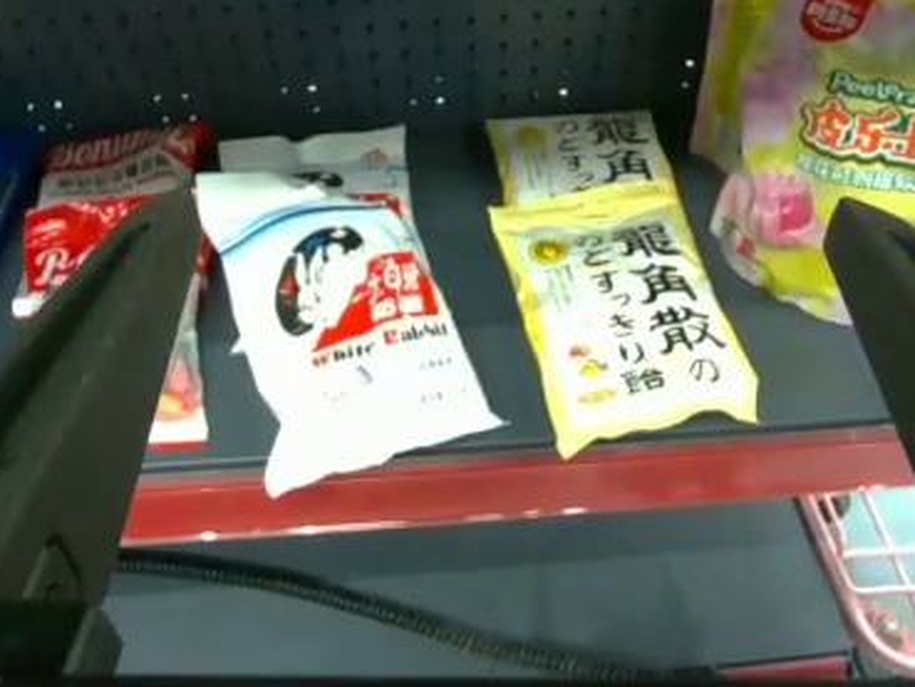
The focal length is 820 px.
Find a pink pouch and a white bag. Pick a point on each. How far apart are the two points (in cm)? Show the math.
Pink pouch: pixel (856, 70), depth ≈ 44.2 cm
White bag: pixel (348, 306), depth ≈ 46.2 cm
Offset in the image plane ≈ 30.7 cm
Depth offset = 46.2 − 44.2 = 2.0 cm
Total distance = √(offset in the image plane² + depth offset²) = √(30.7² + 2.0²) = 30.8 cm
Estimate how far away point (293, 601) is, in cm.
74.9
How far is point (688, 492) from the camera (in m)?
0.466
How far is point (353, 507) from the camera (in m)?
0.449
